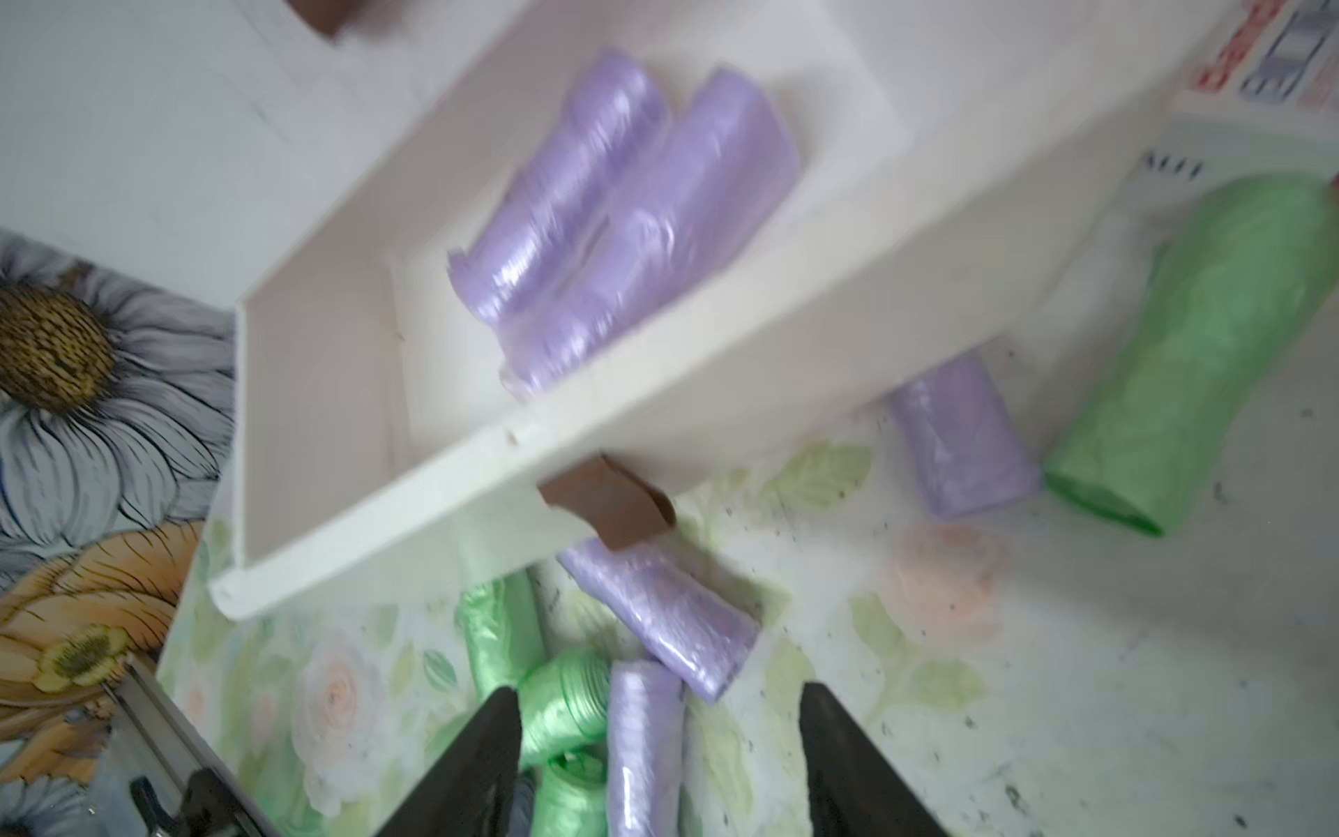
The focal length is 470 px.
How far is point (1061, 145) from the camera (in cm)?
6.8
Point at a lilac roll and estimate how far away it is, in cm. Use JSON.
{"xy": [611, 129], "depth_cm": 16.0}
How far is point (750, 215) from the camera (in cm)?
14.9
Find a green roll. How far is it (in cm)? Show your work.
Position in the image: (495, 614)
Edge pixels: (466, 645), (539, 625)
Apparent size = √((539 - 466)² + (645 - 625)²) = 76 px
Physical size ≈ 3.9 cm
Distance from the camera = focal length × physical size / apparent size = 470 × 3.9 / 76 = 24.1 cm
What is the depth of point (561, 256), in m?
0.17
